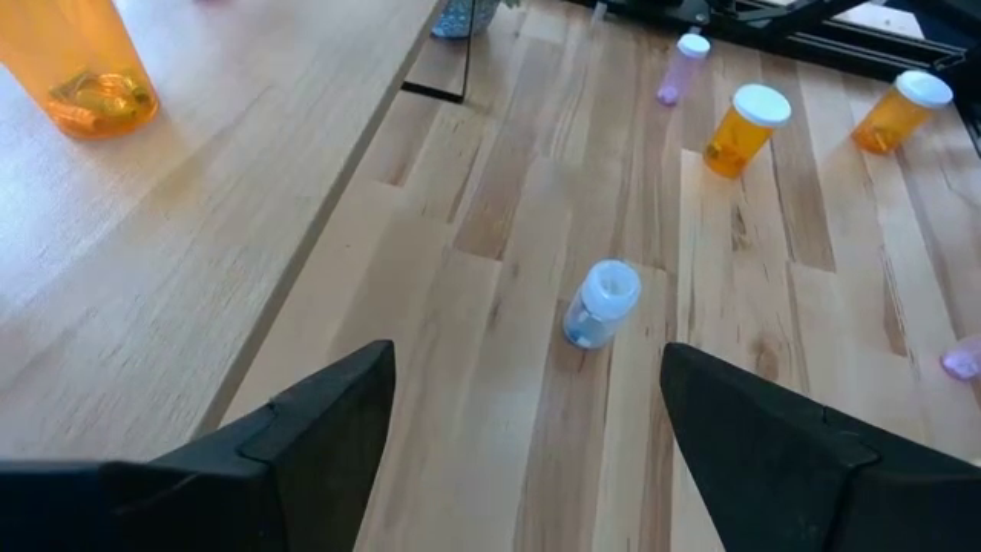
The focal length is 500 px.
Decreasing the gripper's distance from the pink bottle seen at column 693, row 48 requires a lateral move to the right.
The vertical direction in the image that takes the gripper toward the white cap seen at column 761, row 105 is up.
The white cap seen at column 761, row 105 is out of line with the gripper, and to fix that it must be moved in the image to the left.
